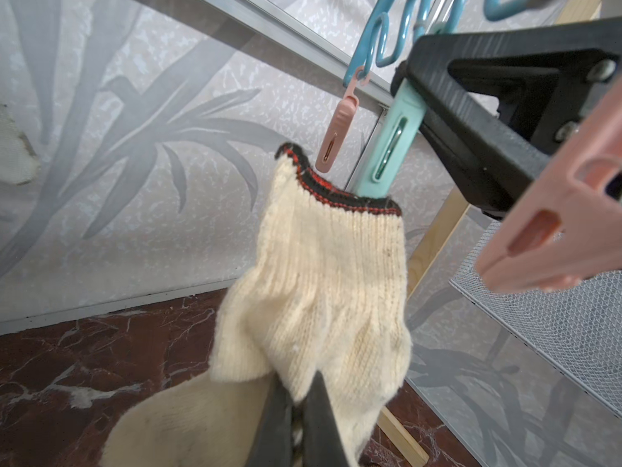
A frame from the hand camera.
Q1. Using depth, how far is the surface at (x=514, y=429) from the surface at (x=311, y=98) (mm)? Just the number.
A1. 600

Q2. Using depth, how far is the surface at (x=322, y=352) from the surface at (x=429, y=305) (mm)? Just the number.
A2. 525

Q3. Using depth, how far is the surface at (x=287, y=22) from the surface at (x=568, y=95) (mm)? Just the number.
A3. 300

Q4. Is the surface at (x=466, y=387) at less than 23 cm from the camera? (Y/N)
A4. N.

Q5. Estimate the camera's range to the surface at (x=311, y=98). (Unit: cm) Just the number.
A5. 44.8

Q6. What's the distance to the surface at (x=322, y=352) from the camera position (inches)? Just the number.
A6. 3.5

